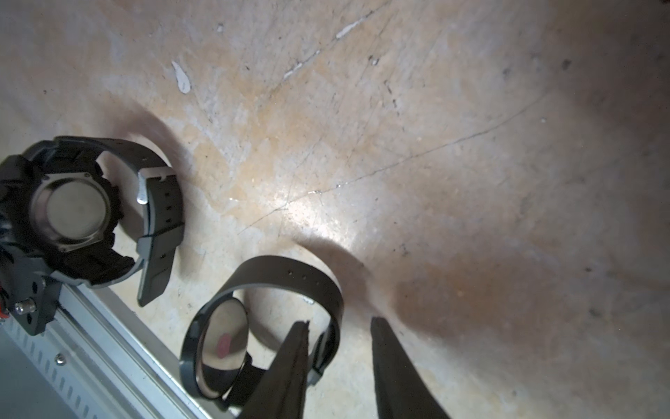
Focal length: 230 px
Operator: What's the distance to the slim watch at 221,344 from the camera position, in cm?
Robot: roughly 11.0 centimetres
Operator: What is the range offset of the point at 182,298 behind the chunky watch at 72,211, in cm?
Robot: roughly 2.7 centimetres
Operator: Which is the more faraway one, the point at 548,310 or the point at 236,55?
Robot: the point at 236,55
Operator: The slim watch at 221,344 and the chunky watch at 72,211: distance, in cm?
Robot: roughly 10.4 centimetres
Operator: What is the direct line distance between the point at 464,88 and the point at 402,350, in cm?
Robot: roughly 8.8 centimetres
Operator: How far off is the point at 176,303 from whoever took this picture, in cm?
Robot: roughly 15.3 centimetres
